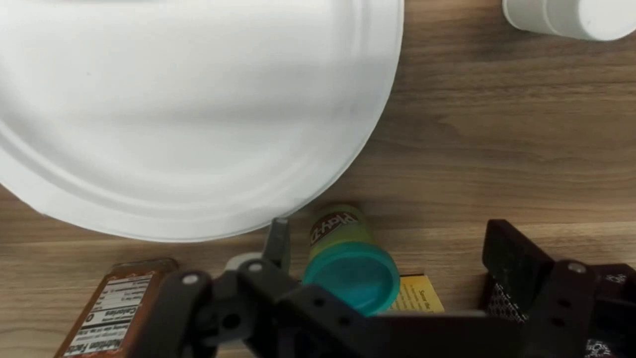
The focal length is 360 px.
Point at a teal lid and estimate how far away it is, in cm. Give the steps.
Location: (352, 269)
Edge pixels: (318, 253), (397, 294)
Span in pixels = √((397 − 318)² + (294 − 253)²) = 89 px
Real span ≈ 4.4 cm
Depth = focal length × real span ÷ span in pixels = 360 × 4.4 ÷ 89 = 17.8 cm
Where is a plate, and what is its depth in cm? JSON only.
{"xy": [191, 107], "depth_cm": 19.1}
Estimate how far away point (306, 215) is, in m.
0.23
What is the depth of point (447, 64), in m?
0.19
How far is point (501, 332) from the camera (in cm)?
8.9
